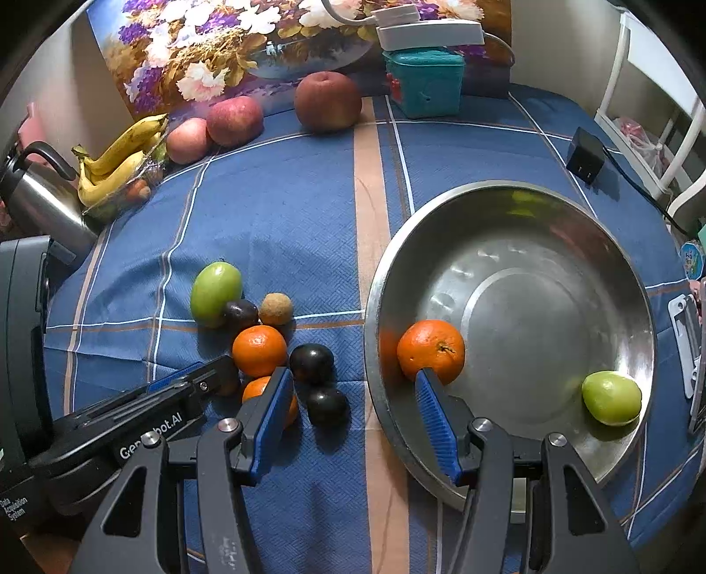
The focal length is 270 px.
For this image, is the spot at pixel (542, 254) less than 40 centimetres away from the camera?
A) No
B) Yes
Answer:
B
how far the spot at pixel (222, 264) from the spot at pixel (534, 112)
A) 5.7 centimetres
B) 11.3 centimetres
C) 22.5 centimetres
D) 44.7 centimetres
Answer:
D
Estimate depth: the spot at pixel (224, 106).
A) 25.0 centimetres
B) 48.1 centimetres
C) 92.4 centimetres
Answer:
A
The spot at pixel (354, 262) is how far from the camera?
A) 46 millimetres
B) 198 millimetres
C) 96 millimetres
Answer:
B
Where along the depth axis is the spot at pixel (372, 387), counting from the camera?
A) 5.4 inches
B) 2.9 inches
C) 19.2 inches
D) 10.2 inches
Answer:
A
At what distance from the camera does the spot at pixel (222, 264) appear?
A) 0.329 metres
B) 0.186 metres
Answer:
B
